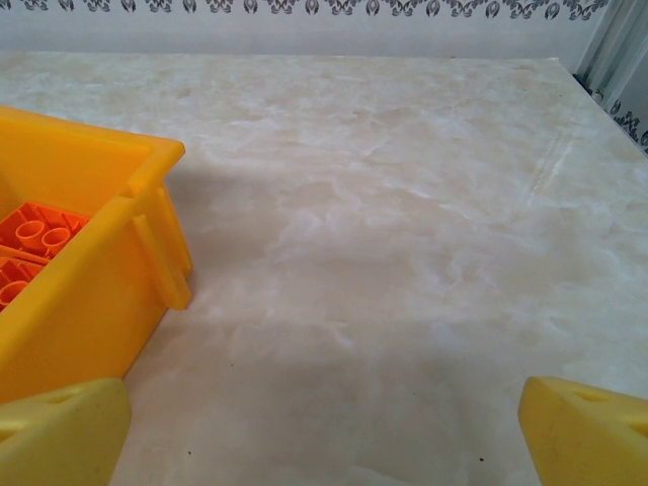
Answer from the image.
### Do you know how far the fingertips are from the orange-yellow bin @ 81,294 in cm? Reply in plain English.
Straight-line range from the fingertips to the orange-yellow bin @ 81,294: 8.9 centimetres.

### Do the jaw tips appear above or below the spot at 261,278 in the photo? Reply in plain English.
In the photo, the jaw tips are below the spot at 261,278.

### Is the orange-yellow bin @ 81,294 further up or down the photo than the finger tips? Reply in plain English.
In the photo, the orange-yellow bin @ 81,294 appears further up.

